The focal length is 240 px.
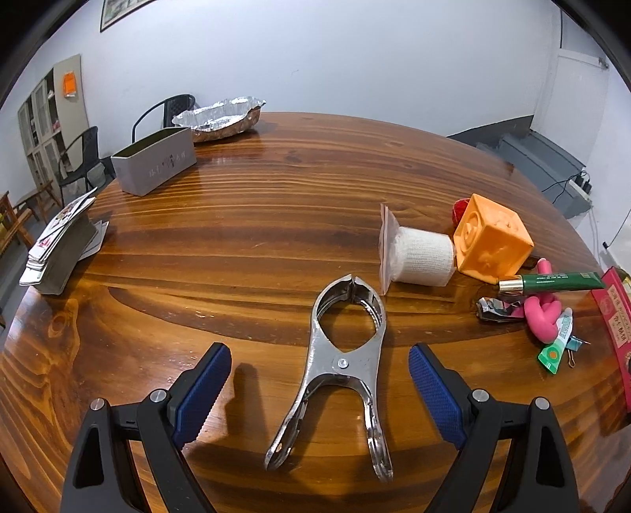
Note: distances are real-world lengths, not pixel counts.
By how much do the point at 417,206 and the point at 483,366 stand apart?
183 millimetres

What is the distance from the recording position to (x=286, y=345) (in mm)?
136

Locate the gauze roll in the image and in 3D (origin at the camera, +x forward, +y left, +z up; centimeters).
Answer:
(422, 257), at (14.6, -6.6, 1.4)

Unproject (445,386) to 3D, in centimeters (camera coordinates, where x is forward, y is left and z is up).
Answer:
(7.4, -4.6, -4.0)

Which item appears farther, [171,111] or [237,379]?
[171,111]

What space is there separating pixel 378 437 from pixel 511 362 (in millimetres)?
125

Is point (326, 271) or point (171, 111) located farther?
point (171, 111)

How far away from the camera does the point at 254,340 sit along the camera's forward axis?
136 millimetres

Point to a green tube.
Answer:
[552, 281]

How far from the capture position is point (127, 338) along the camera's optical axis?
0.124 meters

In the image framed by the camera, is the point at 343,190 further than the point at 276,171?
No

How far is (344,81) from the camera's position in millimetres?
1258

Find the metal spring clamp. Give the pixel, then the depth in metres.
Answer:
[343, 367], 0.108 metres

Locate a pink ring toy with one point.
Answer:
(542, 317)

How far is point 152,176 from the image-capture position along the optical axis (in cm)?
23.6

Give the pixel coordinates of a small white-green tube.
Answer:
(556, 347)

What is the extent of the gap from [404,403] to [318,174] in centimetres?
25.7

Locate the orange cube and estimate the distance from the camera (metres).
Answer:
(492, 246), 0.156 metres

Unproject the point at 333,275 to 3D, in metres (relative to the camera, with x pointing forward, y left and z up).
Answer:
(0.173, -0.010, 0.002)

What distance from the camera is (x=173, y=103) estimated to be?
4.233ft

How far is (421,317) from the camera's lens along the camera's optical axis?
0.154 metres

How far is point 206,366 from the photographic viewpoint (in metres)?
0.088

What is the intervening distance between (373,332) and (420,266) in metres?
0.052
